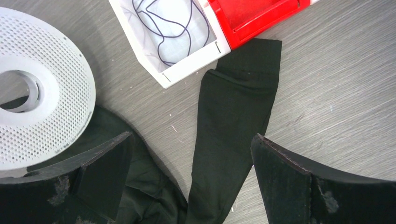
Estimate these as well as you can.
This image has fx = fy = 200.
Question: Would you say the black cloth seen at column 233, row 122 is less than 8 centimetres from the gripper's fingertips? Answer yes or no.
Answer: no

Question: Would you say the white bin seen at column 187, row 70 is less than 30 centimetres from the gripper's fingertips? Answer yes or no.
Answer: yes

